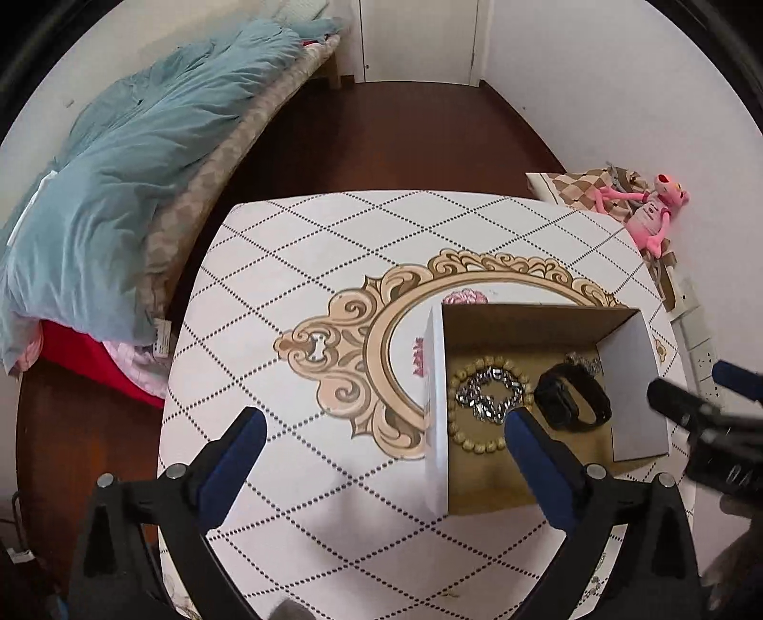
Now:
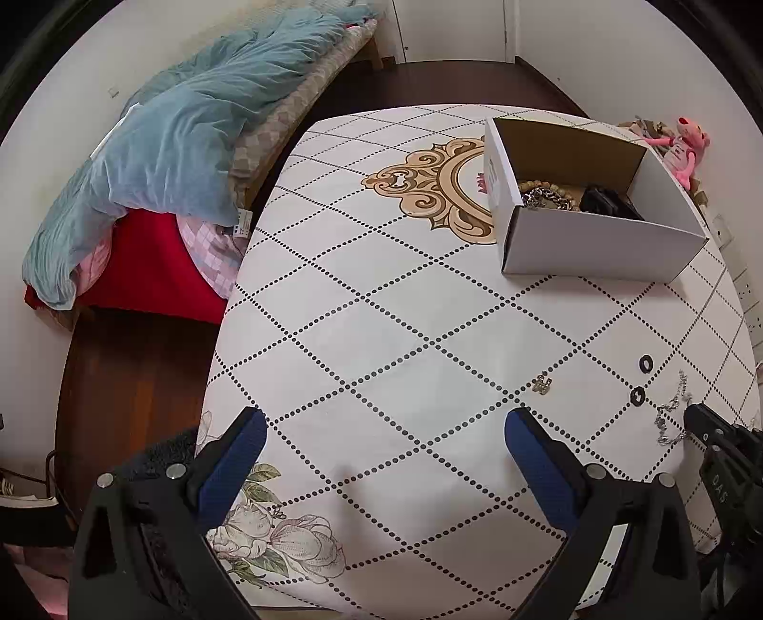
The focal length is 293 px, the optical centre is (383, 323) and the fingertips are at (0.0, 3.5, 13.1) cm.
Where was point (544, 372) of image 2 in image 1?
[455, 582]
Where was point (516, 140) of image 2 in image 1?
[463, 323]
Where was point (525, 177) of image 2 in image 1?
[473, 348]
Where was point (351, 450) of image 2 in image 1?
out of view
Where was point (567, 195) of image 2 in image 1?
[522, 377]
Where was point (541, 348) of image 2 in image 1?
[455, 565]
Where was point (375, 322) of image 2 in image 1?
[297, 540]
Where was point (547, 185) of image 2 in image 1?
[500, 362]
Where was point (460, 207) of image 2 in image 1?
[387, 403]
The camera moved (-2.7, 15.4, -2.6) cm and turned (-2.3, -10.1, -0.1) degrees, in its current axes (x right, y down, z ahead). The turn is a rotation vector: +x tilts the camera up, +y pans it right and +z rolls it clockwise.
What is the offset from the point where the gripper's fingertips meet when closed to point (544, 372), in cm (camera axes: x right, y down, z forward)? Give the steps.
Same point in image 1: (455, 582)
Lens distortion: too large to triangulate
Estimated depth: about 17.0 cm
Right of the camera: about 10.6 cm
Down from the camera: about 3.2 cm
Offset = (right, down, depth) - fingertips = (10.6, 3.2, 17.0) - (0.0, 3.5, 13.1) = (10.6, -0.3, 3.9) cm
Between the fingers? no
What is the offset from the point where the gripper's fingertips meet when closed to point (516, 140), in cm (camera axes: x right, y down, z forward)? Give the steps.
Same point in image 1: (463, 323)
Lens distortion: too large to triangulate
Estimated depth: about 20.3 cm
Right of the camera: about 11.8 cm
Down from the camera: about -16.2 cm
Offset = (right, down, depth) - fingertips = (11.8, -16.2, 20.3) - (0.0, 3.5, 13.1) = (11.8, -19.7, 7.2) cm
Between the fingers? no
